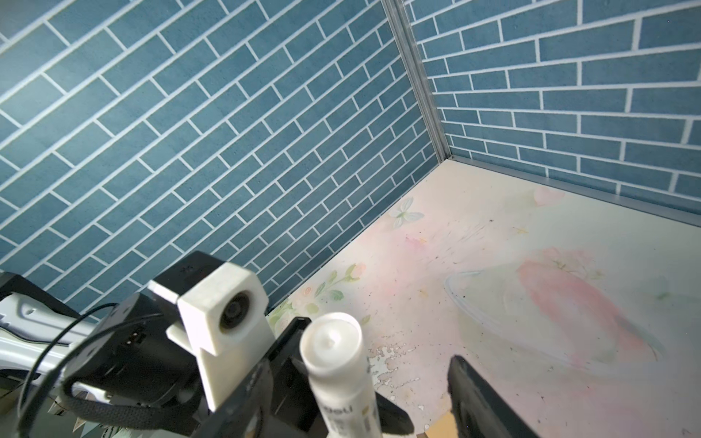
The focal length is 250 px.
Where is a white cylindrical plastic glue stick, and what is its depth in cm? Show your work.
Location: (332, 349)
Edges: (310, 386), (370, 372)
Span in pixels = √((370 − 310)² + (386 − 372)²) = 62 px
Physical span ≈ 2.3 cm
Distance = focal length × physical span / span in pixels = 250 × 2.3 / 62 = 9.3 cm
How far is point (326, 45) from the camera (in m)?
0.574
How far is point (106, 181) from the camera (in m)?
0.507
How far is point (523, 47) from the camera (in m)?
0.427
